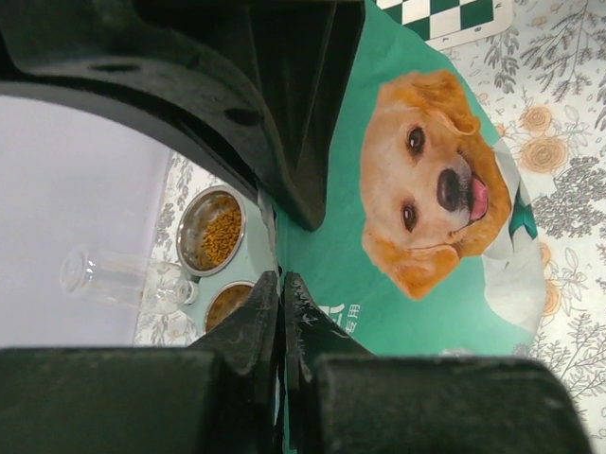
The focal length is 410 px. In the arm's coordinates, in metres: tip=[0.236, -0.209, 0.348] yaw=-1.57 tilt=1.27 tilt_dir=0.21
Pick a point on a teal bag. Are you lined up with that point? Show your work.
Teal bag: pixel (418, 264)
Where the gripper would land if it went straight down: (328, 296)
Offset right in the image ≈ 0.027 m
Offset up in the image ≈ 0.021 m
Image right, in the arm's axes = (cos(yaw), sin(yaw)) = (cos(-1.57), sin(-1.57)) = (0.001, -1.000)
Image up, in the arm's axes = (-sin(yaw), cos(yaw)) = (1.000, 0.001)
Move = offset right × image right + offset up × image up = 0.027 × (0.001, -1.000) + 0.021 × (1.000, 0.001) = (0.021, -0.027) m
Target = tip + move = (0.236, -0.209) + (0.021, -0.027) = (0.257, -0.236) m
Distance to move = √(0.021² + (-0.027)²) = 0.034 m
Lined up (within 0.02 m)? 0.034 ≥ 0.02, so no
